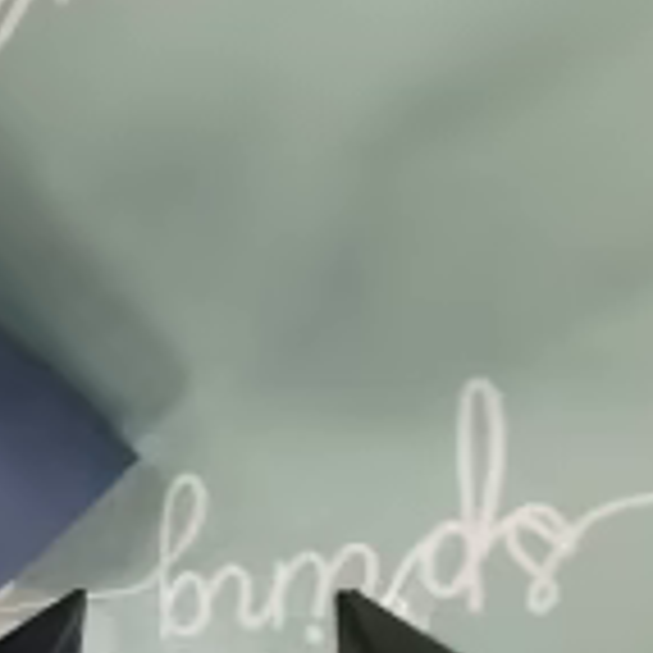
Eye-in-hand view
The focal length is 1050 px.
3D dist the surface at 495,545 to the surface at 294,6 (centimetres) = 10.3
the surface at 490,312 z distance from camera (centimetres) = 18.5
the surface at 495,545 or the surface at 582,98 farther away = surface at 495,545
the surface at 531,568 range from camera (centimetres) = 19.8
straight-line distance the surface at 568,454 to the surface at 531,568 (centimetres) = 2.5
nearer to lens (the surface at 568,454 / the surface at 271,536) = surface at 568,454
the surface at 294,6 range from camera (centimetres) = 18.1
